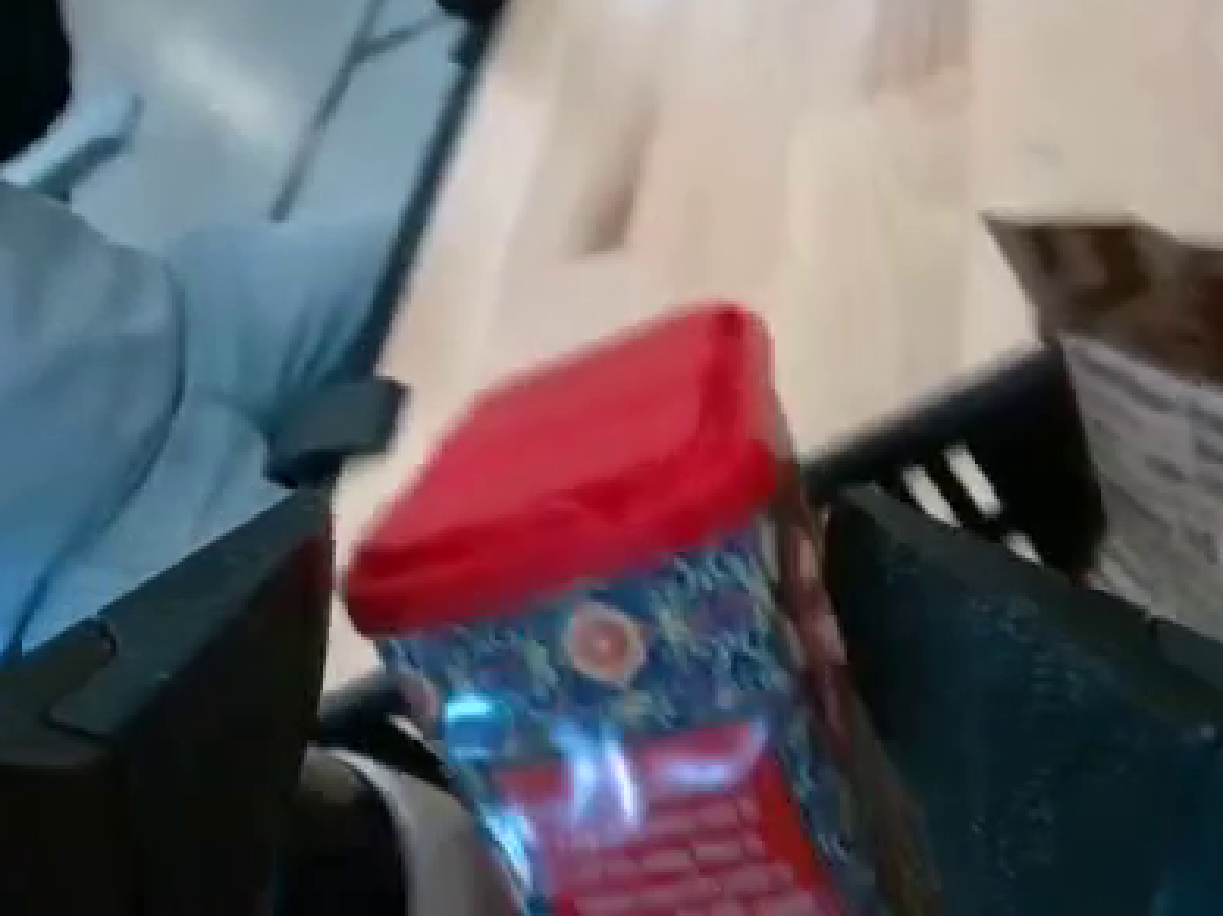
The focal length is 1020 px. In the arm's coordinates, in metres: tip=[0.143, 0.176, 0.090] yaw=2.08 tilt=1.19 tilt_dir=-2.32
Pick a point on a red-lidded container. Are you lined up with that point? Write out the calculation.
Red-lidded container: at (616, 569)
Where the gripper would land, going straight down: (578, 528)
Gap right in the image ≈ 0.008 m
Gap up in the image ≈ -0.011 m
Image right, in the arm's axes = (cos(yaw), sin(yaw)) = (cos(2.08), sin(2.08)) = (-0.487, 0.873)
Image up, in the arm's axes = (-sin(yaw), cos(yaw)) = (-0.873, -0.487)
Move = gap right · image right + gap up · image up = 0.008 · (-0.487, 0.873) + (-0.011) · (-0.873, -0.487) = (0.006, 0.012) m
Goal = tip + move = (0.143, 0.176) + (0.006, 0.012) = (0.149, 0.188) m
Distance to move = √(0.006² + 0.012²) = 0.013 m
Lined up (within 0.02 m)? 0.013 < 0.02, so yes
